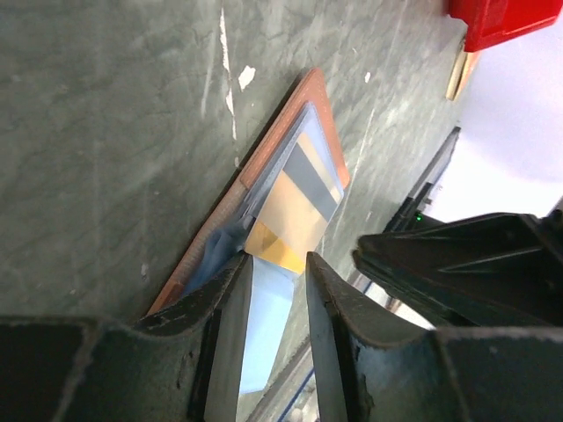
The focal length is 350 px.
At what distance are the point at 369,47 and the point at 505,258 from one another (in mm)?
128

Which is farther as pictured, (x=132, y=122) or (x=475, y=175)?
(x=475, y=175)

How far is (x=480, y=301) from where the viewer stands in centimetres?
13.2

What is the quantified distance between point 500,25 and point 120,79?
0.31 meters

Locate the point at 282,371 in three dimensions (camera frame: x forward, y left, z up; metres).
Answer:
(0.304, -0.002, -0.140)

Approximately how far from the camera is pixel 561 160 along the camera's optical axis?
2.025 ft

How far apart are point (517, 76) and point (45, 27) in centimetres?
71.7

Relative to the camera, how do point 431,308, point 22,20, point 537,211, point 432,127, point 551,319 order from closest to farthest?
point 22,20
point 551,319
point 431,308
point 432,127
point 537,211

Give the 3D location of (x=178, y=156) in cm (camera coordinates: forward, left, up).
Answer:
(10.6, 3.1, 1.8)

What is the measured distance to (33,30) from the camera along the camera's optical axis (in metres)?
0.06

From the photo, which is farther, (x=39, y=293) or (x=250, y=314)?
(x=250, y=314)

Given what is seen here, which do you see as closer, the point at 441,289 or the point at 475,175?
the point at 441,289

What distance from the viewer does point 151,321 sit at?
0.242 feet

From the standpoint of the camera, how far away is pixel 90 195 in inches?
3.41

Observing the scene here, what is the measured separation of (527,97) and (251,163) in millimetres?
663

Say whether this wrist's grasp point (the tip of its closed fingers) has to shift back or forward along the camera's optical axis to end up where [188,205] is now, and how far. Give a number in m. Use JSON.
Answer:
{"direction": "back", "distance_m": 0.031}

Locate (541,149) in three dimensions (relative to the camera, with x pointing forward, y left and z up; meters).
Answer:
(0.628, -0.481, 0.117)

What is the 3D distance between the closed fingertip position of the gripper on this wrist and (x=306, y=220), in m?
0.04

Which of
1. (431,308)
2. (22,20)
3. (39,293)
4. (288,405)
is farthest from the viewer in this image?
(288,405)

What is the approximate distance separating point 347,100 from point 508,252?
0.364ft

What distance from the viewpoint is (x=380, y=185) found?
13.02 inches

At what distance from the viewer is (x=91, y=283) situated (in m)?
0.10

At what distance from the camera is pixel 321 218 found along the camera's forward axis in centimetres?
20.4

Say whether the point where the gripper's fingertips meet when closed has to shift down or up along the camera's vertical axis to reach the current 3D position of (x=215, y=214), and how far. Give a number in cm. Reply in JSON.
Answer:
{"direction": "up", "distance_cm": 1.8}

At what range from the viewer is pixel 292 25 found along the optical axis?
0.415 ft

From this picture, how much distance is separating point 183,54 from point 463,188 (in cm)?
80.3

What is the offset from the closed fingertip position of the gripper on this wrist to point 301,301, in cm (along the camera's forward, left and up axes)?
(11.5, -1.5, -4.9)
